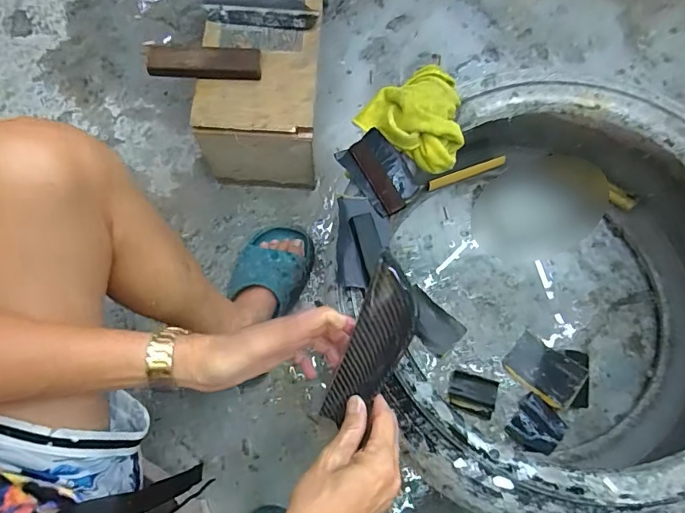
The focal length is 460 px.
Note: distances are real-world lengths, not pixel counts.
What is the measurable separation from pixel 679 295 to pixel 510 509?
475 millimetres

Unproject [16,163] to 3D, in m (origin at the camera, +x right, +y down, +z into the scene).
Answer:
(-0.233, -0.066, 0.331)

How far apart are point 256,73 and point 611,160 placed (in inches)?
22.99

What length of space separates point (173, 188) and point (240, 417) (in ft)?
1.380

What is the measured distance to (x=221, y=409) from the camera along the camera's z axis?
724 mm

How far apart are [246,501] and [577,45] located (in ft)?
3.290

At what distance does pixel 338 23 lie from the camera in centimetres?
93.7

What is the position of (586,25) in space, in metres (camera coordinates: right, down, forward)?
(0.484, -0.457, 0.917)

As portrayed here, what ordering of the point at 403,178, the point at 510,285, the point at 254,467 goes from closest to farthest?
the point at 403,178 < the point at 254,467 < the point at 510,285

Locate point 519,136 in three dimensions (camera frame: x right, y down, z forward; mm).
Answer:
(307, -208, 802)

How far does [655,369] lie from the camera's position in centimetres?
71.3

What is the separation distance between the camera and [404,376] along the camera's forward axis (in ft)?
1.702

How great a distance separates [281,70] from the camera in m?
0.695

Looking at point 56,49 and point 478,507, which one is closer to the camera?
point 478,507

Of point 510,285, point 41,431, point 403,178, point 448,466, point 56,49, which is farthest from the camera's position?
point 56,49

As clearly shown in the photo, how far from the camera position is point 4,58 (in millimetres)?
904

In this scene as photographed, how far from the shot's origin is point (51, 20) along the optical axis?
92.4 centimetres

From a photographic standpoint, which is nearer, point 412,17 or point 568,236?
point 568,236

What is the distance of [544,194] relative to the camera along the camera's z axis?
2.701 ft

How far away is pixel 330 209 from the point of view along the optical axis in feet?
2.690

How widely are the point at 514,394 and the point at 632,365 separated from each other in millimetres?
193

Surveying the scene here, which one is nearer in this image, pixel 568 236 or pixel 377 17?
pixel 568 236

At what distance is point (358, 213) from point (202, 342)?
258mm
